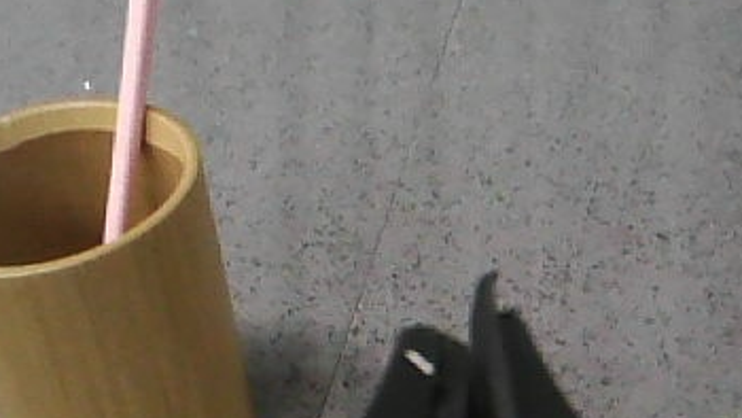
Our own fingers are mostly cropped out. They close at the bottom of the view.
What is the lateral distance, with direction, from the gripper tips to the cup at pixel 96,353? I need it in metres. Answer: Roughly 0.097 m left for the cup at pixel 96,353.
How far must you still advance to be level with the cup at pixel 96,353? I need it in metres. Answer: Still 0.140 m.
